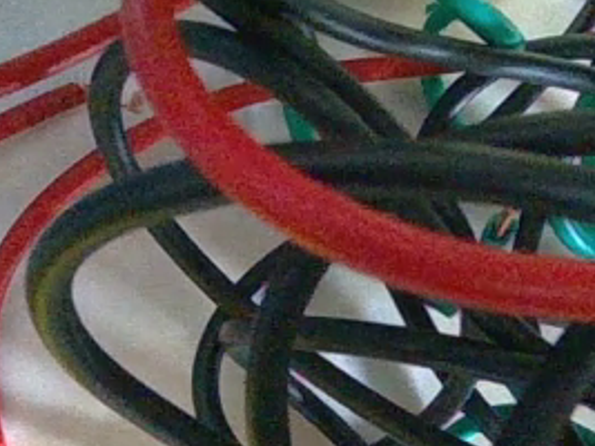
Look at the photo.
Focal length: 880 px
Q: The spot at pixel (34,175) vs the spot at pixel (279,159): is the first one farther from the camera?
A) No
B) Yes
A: B
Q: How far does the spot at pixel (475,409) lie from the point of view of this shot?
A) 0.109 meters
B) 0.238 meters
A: A
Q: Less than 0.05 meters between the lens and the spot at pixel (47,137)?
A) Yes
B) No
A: B
